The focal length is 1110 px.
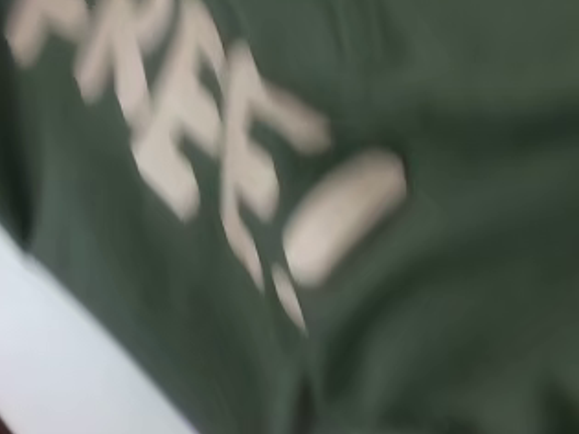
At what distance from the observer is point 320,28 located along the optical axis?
11.52 inches

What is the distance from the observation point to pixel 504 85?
0.255 metres

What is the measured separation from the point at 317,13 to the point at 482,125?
0.061 metres

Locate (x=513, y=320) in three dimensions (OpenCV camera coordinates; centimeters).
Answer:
(5.0, 2.3, 25.6)

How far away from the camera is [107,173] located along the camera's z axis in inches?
13.62

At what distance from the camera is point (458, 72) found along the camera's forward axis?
263 millimetres

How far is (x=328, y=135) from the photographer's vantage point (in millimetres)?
288

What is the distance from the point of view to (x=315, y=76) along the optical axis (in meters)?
0.291

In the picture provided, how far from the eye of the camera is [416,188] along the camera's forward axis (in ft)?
0.888

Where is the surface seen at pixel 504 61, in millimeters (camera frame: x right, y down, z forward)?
(49, -36, 257)

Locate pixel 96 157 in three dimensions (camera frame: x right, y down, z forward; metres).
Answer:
(-0.061, -0.019, 0.350)

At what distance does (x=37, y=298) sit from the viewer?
37.4cm

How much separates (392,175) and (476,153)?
23mm

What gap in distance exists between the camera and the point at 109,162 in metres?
0.346

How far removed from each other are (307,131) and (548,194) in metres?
0.069
